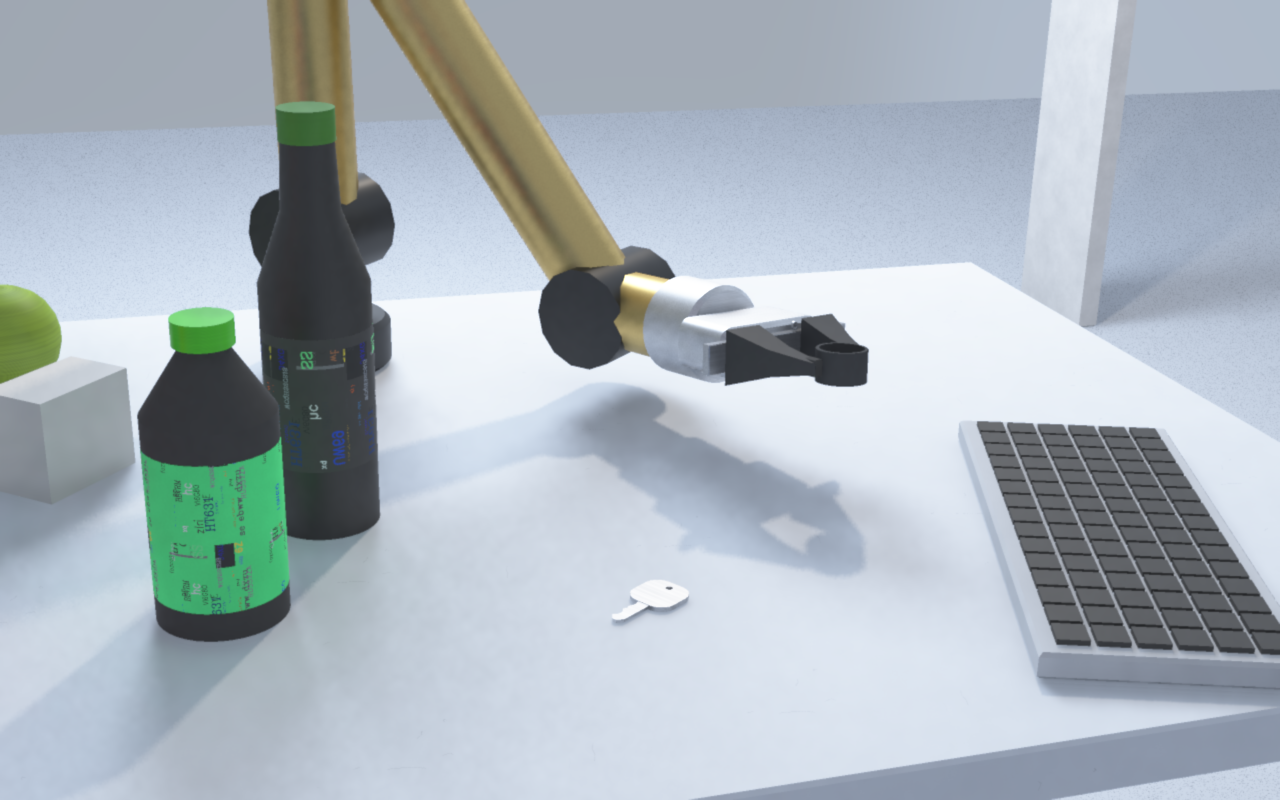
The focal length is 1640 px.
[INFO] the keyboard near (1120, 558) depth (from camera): 0.855 meters
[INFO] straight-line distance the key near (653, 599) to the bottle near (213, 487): 0.225 meters
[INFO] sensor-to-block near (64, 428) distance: 0.929 meters
